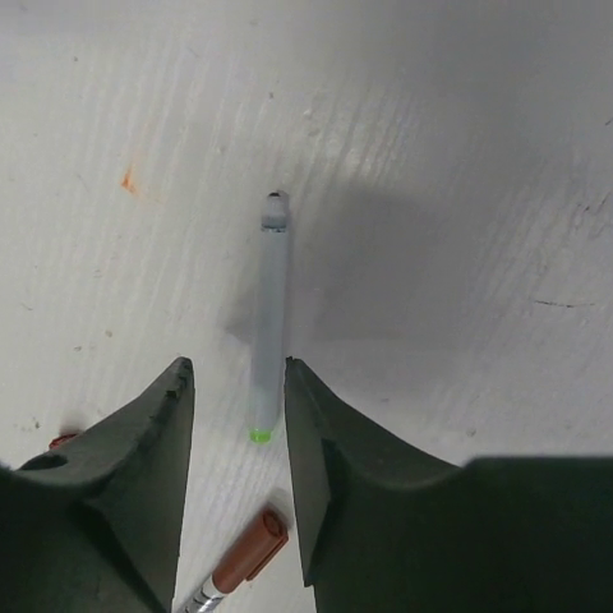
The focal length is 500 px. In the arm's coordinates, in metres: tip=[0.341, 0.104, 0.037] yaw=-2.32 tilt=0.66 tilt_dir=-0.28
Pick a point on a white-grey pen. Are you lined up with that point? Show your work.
White-grey pen: pixel (275, 245)
Where the gripper would land, going straight down: (258, 347)
Offset right in the image ≈ 0.006 m
Offset up in the image ≈ 0.034 m
Image right, in the arm's axes = (cos(yaw), sin(yaw)) = (cos(-2.32), sin(-2.32)) = (-0.681, -0.732)
Image up, in the arm's axes = (-sin(yaw), cos(yaw)) = (0.732, -0.681)
Move = offset right × image right + offset up × image up = 0.006 × (-0.681, -0.732) + 0.034 × (0.732, -0.681) = (0.021, -0.028) m
New position = tip + move = (0.341, 0.104) + (0.021, -0.028) = (0.362, 0.076) m
Length of the move = √(0.021² + (-0.028)²) = 0.035 m
Lined up (within 0.02 m)? 0.035 ≥ 0.02, so no
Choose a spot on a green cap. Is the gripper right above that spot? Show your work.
Green cap: pixel (261, 437)
Where the gripper would land, going straight down: (258, 347)
Offset right in the image ≈ 0.002 m
Offset up in the image ≈ -0.033 m
Image right, in the arm's axes = (cos(yaw), sin(yaw)) = (cos(-2.32), sin(-2.32)) = (-0.681, -0.732)
Image up, in the arm's axes = (-sin(yaw), cos(yaw)) = (0.732, -0.681)
Move = offset right × image right + offset up × image up = 0.002 × (-0.681, -0.732) + (-0.033) × (0.732, -0.681) = (-0.026, 0.021) m
New position = tip + move = (0.341, 0.104) + (-0.026, 0.021) = (0.315, 0.125) m
Length of the move = √((-0.026)² + 0.021²) = 0.033 m
Lined up (within 0.02 m)? 0.033 ≥ 0.02, so no
